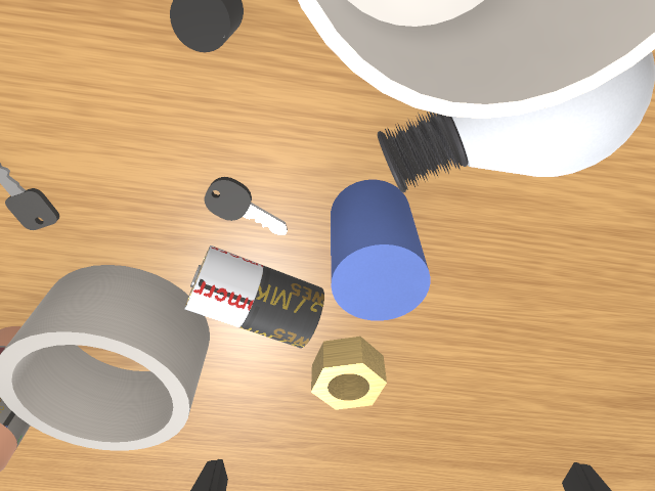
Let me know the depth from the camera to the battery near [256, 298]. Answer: About 21.1 cm.
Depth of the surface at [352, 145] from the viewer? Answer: 19.9 cm or so.
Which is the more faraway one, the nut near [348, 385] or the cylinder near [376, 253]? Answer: My answer is the nut.
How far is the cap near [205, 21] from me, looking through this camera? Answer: Estimated at 14.5 cm.
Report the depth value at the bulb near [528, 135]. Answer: Looks like 14.0 cm.
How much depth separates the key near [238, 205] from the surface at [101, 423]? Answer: Estimated 4.0 cm.
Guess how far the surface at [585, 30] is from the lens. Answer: Close to 10.3 cm.
